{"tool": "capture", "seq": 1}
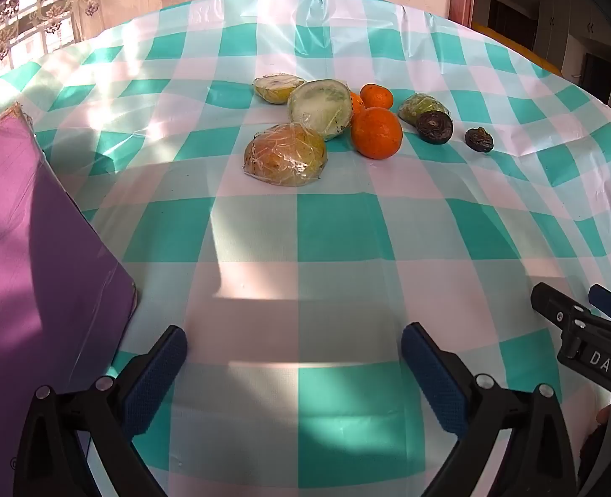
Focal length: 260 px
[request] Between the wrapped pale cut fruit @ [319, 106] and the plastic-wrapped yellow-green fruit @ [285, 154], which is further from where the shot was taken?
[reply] The wrapped pale cut fruit
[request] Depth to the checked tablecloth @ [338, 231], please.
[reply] About 157 mm
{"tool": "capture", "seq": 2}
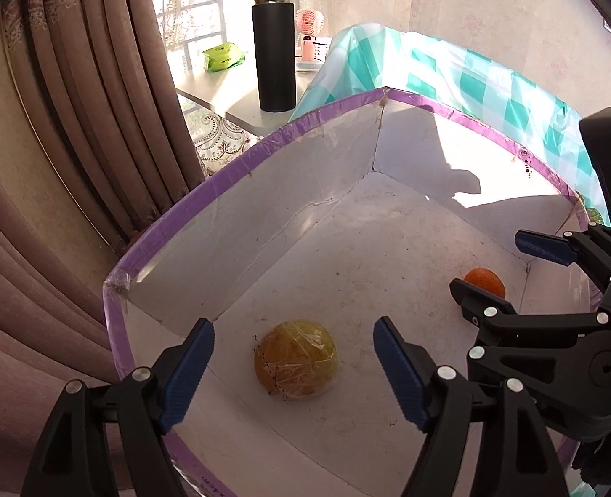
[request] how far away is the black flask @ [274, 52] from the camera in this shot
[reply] About 319 mm
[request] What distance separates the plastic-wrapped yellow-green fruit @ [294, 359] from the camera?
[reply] About 165 mm
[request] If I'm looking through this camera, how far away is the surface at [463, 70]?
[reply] About 365 mm
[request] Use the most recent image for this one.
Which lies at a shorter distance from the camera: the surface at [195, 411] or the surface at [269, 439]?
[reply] The surface at [195, 411]
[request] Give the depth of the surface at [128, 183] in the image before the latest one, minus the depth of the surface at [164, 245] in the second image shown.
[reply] 59 mm
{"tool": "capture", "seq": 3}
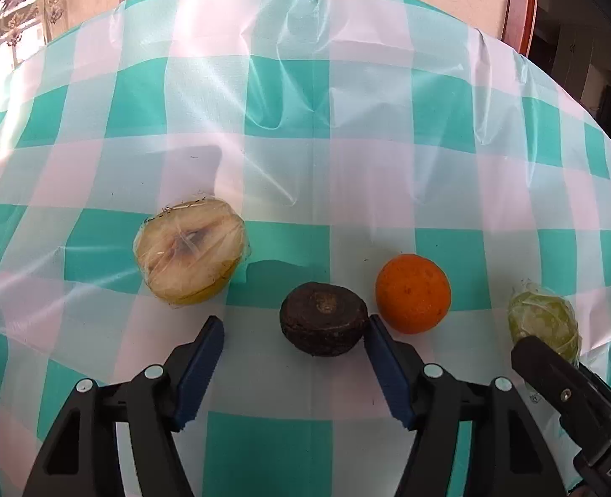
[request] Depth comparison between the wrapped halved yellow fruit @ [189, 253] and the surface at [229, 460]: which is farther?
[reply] The wrapped halved yellow fruit @ [189, 253]
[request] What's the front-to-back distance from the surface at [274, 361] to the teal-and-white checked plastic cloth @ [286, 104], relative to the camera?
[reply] About 33 mm
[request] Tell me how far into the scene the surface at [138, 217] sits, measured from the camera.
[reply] About 144 mm
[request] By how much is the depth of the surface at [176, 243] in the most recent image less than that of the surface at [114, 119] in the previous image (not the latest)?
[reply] 311 mm
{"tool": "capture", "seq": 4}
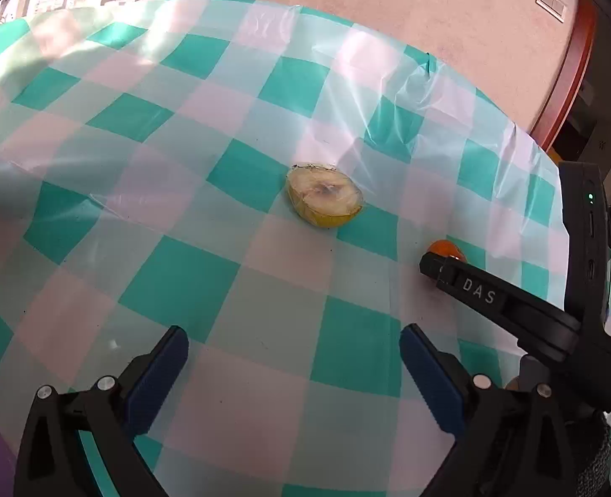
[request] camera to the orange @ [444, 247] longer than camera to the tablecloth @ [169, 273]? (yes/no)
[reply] Yes
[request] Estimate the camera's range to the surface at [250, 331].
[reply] About 133 mm
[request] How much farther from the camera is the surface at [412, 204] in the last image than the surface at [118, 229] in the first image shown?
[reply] 89 mm
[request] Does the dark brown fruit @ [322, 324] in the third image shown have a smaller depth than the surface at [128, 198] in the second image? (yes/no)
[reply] Yes
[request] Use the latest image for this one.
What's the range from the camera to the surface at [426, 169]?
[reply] About 242 mm
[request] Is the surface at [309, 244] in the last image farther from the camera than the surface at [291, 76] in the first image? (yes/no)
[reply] No
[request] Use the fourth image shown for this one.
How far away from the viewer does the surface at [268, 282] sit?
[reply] About 158 mm
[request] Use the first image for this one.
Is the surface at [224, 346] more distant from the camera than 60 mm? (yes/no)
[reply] Yes
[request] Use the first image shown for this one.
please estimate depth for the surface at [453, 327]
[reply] About 118 mm
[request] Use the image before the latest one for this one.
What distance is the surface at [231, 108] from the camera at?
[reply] About 144 mm
